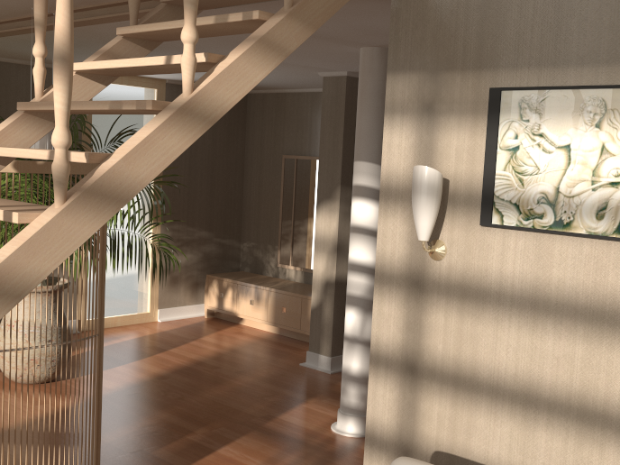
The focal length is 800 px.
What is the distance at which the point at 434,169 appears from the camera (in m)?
2.85

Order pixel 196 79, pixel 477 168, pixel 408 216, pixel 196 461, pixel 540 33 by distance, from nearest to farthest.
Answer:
pixel 540 33 → pixel 477 168 → pixel 408 216 → pixel 196 461 → pixel 196 79

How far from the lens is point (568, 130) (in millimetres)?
2613

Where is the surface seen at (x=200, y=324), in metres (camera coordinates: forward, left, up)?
(8.01, 1.09, -0.92)

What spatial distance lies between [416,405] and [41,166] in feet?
5.90

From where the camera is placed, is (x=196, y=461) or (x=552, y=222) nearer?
(x=552, y=222)

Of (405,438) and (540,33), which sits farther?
(405,438)

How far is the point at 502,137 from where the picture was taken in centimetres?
278

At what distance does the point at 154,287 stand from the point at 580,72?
6.03 meters

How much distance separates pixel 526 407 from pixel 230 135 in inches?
244

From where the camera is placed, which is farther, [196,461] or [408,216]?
[196,461]

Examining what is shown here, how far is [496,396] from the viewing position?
2.85 m

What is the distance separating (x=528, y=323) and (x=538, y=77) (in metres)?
0.84

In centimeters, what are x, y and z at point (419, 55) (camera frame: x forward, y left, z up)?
(303, -42, 67)

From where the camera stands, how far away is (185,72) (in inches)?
97.2

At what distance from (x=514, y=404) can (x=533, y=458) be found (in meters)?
0.19

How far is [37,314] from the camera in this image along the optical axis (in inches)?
222

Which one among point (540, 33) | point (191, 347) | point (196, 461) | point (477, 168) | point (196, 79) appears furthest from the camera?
point (196, 79)

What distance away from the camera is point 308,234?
8055 millimetres

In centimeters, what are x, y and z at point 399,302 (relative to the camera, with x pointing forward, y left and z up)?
(313, -35, -27)

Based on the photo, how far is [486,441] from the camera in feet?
9.45

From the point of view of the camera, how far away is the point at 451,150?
9.65 feet

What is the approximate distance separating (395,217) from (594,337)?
2.95ft
